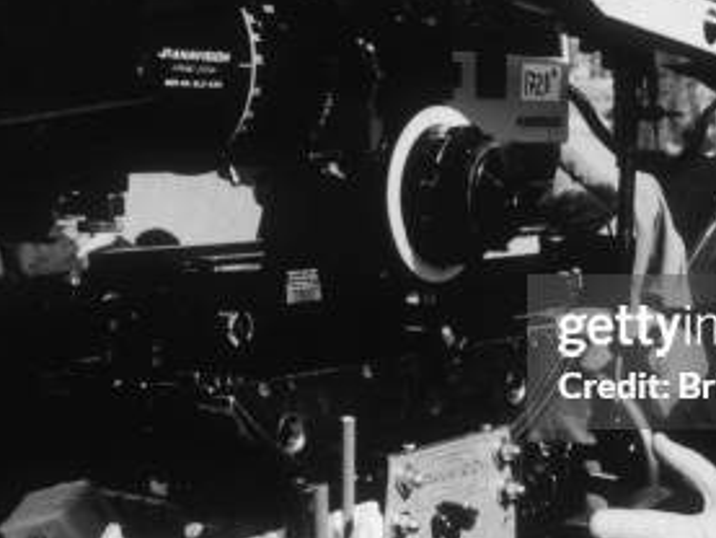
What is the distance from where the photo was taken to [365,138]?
3.34 feet

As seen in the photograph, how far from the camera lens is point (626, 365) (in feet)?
3.96

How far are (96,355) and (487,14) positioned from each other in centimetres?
49

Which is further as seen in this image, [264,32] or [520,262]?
[520,262]

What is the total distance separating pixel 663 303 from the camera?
125cm

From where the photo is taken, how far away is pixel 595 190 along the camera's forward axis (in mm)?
1313

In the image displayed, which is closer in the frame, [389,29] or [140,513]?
[389,29]

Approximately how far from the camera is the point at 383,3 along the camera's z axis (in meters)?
1.01

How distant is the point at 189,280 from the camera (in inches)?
42.2

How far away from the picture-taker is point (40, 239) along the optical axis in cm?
114

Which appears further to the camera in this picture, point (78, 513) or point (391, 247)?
point (78, 513)

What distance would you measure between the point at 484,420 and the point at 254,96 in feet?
1.37

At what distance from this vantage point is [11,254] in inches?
64.7

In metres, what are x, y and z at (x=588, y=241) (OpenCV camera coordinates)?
(0.24, -0.03, 1.19)

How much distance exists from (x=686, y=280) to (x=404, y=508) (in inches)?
19.4

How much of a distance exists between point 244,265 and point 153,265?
86 mm

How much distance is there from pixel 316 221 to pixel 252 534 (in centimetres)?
30

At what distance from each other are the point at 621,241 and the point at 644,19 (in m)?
0.26

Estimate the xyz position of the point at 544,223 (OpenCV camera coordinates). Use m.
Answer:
(0.18, -0.04, 1.13)

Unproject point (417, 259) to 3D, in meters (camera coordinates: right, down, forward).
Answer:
(0.05, -0.01, 1.03)

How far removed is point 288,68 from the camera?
3.29 feet
